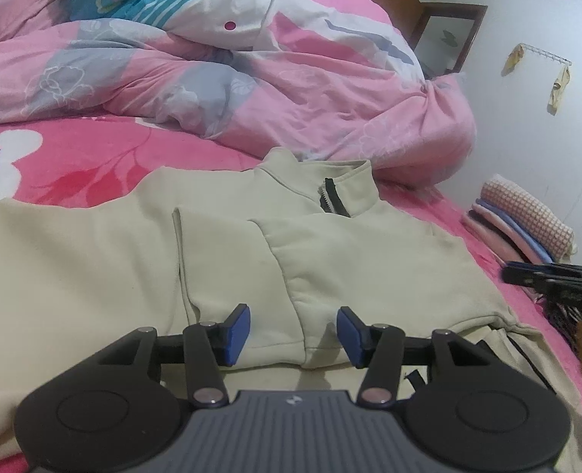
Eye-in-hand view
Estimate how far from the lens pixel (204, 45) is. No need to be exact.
18in
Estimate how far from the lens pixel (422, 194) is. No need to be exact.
27in
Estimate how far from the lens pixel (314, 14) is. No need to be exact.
19in
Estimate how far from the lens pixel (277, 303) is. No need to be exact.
7in
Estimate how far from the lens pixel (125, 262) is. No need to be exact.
6in
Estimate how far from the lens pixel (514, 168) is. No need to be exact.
50in
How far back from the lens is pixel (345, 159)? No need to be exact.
16in
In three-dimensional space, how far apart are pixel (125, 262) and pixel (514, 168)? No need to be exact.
74in
